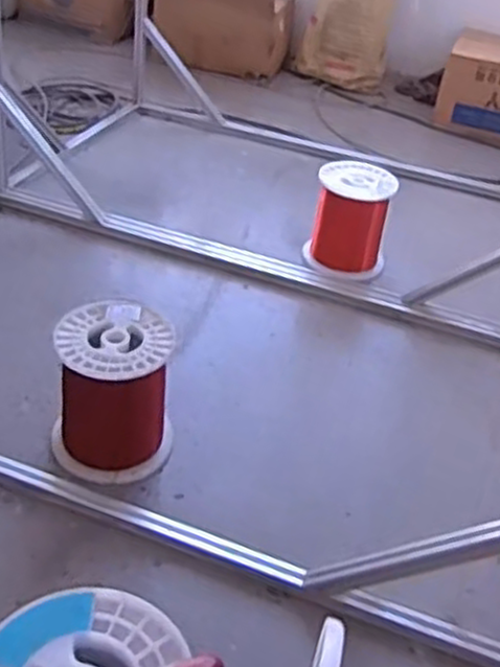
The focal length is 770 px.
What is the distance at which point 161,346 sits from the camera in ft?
4.150

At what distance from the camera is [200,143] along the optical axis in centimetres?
241.9

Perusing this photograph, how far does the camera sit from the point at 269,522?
4.278 feet

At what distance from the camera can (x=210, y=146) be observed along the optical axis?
2.408m

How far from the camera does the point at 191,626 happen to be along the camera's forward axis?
1.149 m

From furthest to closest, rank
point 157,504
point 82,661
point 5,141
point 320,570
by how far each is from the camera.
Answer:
point 5,141
point 157,504
point 320,570
point 82,661

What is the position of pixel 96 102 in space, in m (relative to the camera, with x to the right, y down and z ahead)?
(-0.518, -0.781, 2.556)

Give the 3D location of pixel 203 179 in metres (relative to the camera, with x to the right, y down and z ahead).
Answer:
(-0.135, -0.448, 2.203)

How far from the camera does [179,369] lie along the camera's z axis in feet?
5.076

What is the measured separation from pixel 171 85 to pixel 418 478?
5.436 ft

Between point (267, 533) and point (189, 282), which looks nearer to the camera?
point (267, 533)

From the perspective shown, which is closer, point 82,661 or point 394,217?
point 82,661

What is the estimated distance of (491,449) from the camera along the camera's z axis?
4.863 ft

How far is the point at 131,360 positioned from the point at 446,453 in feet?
2.080

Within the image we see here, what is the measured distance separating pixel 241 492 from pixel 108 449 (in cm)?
23.9

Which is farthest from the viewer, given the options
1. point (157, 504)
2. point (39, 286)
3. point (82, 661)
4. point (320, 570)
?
point (39, 286)

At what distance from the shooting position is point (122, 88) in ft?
8.777

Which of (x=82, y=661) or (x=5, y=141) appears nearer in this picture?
(x=82, y=661)

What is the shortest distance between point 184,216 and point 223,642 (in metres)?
1.176

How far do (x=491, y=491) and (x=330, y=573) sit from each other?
39.0 cm

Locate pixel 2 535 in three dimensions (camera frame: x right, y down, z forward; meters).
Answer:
(-0.378, 0.305, 1.218)

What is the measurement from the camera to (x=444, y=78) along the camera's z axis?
2.683 meters

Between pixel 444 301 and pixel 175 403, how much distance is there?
68.9cm
